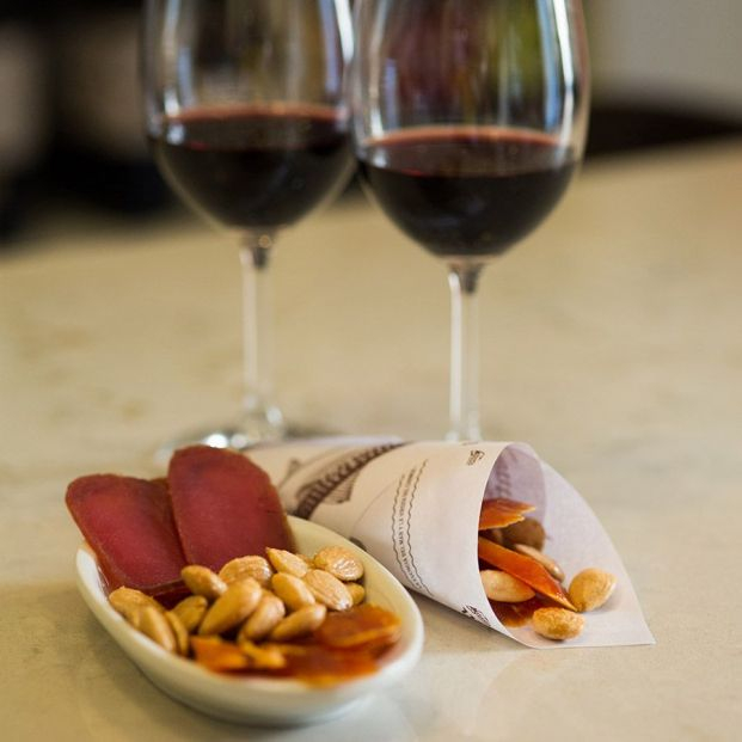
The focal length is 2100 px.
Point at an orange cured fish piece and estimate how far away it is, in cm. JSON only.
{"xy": [523, 570], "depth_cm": 72.5}
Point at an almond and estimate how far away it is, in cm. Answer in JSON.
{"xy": [232, 607], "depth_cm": 65.2}
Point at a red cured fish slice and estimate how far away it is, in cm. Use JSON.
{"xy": [224, 507], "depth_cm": 74.2}
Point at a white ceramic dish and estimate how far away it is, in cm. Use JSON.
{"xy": [263, 690], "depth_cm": 62.4}
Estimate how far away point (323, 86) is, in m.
0.892
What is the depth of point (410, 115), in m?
0.835
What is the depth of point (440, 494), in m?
0.732
